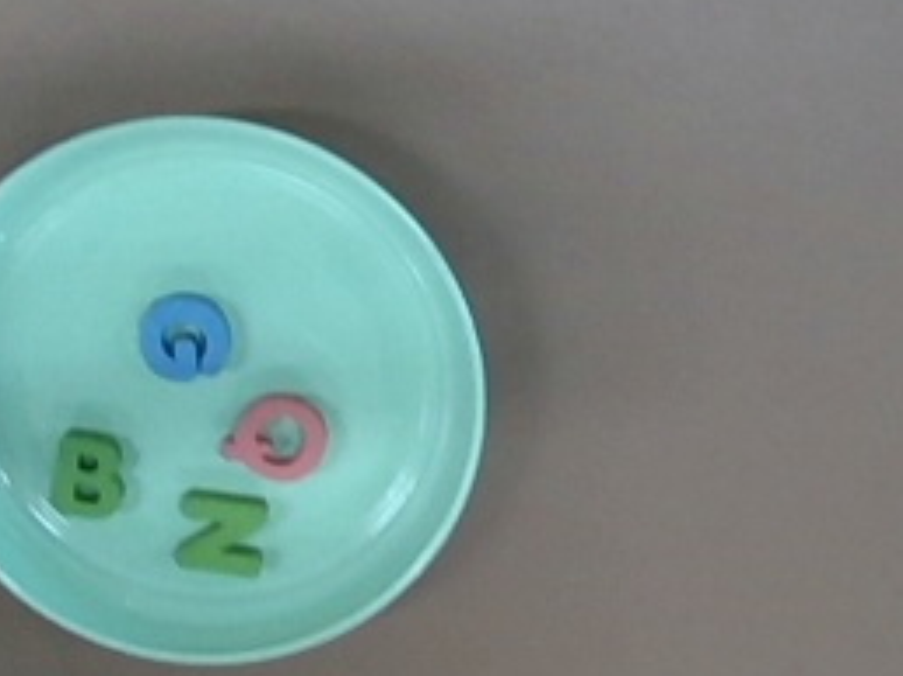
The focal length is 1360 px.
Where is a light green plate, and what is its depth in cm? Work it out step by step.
Location: (134, 551)
Edges: (199, 120), (199, 663)
Size in the image = 663 - 120 = 543 px
Real size ≈ 19.8 cm
Distance from the camera = focal length × real size / size in the image = 1360 × 19.8 / 543 = 49.6 cm
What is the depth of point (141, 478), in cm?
49.9
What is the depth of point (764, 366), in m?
0.500
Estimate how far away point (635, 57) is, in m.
0.473
